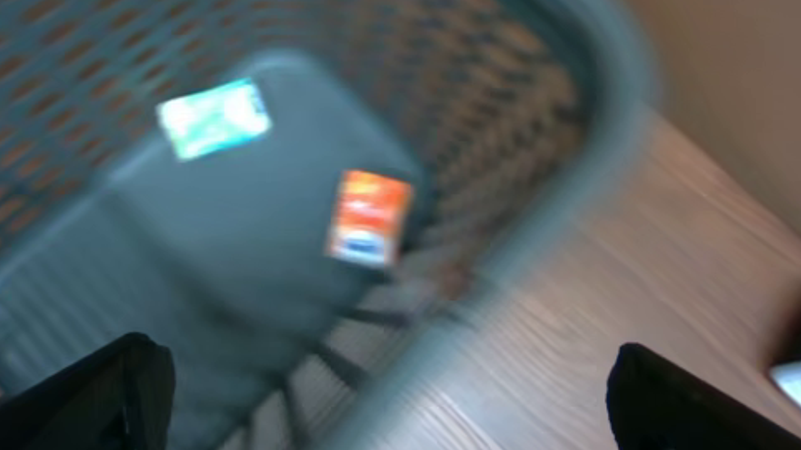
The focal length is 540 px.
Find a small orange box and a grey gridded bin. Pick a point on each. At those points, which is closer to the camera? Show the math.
Small orange box: at (374, 198), depth ~ 45.8 cm
Grey gridded bin: at (441, 55), depth ~ 37.1 cm
Compare the depths: 37.1 < 45.8
Answer: grey gridded bin
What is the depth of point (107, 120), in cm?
40.8
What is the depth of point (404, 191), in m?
0.474
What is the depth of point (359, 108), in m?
0.499
